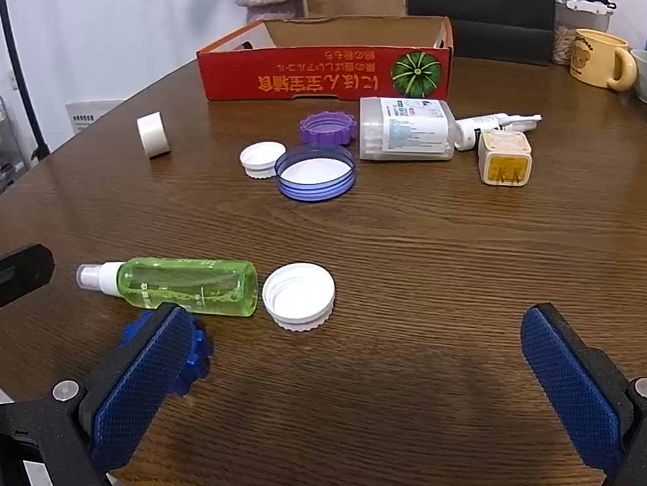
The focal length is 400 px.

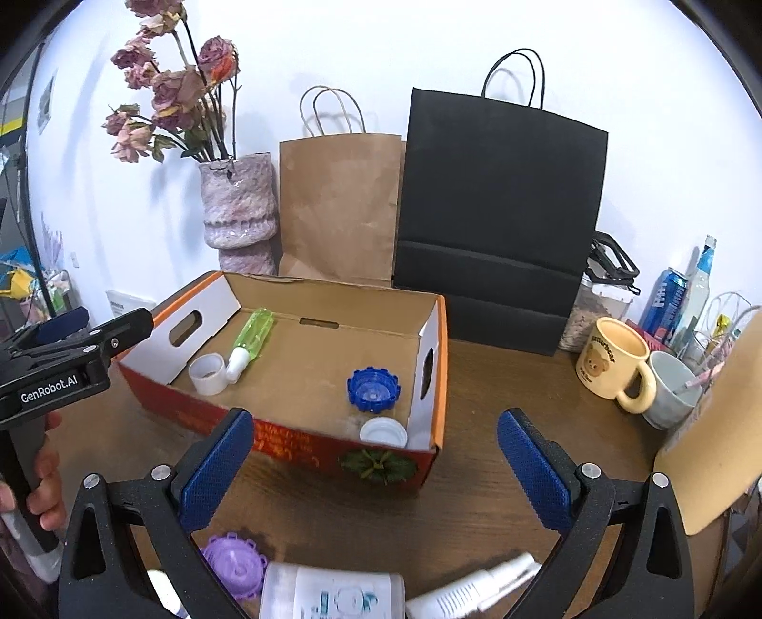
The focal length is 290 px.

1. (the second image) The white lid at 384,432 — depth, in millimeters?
The white lid at 384,432 sits about 246 mm away.
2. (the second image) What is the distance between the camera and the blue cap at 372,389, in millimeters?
286 mm from the camera.
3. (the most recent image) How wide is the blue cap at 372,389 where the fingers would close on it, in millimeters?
About 53 mm.
